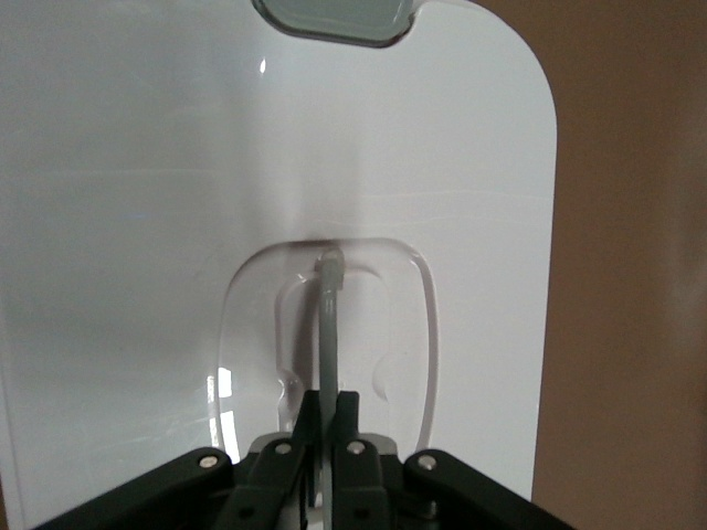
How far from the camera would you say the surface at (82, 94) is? 0.155 m
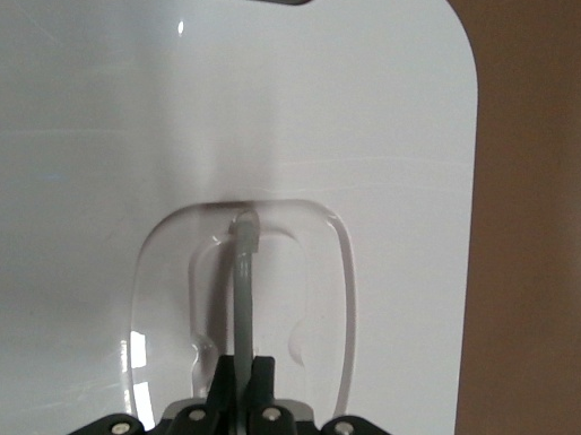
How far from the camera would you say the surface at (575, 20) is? 0.435 m
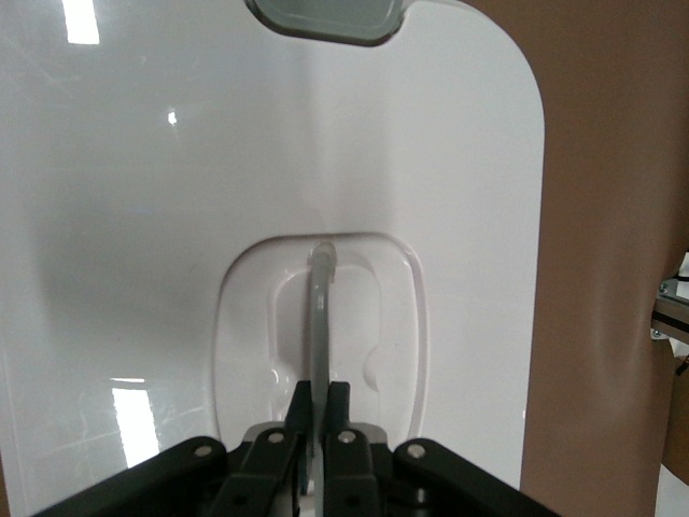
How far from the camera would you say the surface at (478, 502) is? 0.091 m
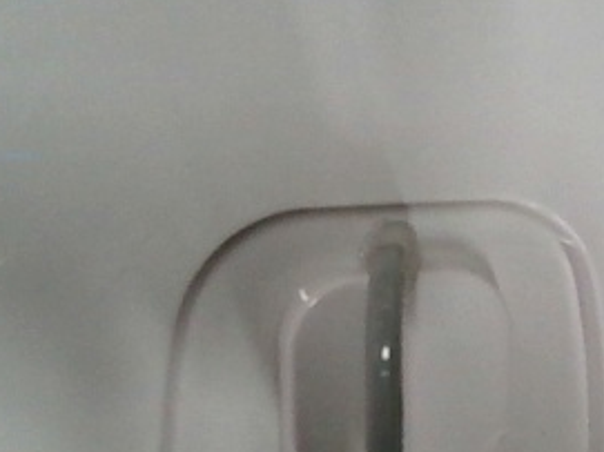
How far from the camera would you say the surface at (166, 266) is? 0.192 m
